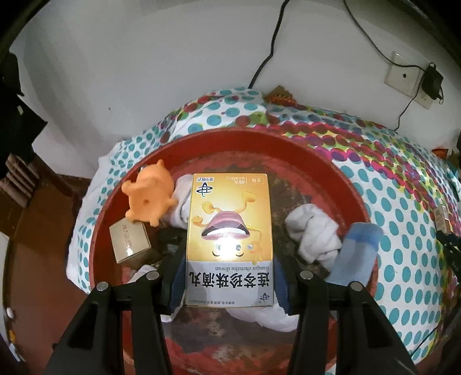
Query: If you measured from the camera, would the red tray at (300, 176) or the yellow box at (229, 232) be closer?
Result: yellow box
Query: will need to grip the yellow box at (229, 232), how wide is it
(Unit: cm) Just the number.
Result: 5.0
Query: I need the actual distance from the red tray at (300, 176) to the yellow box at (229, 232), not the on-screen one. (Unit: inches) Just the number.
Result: 6.7
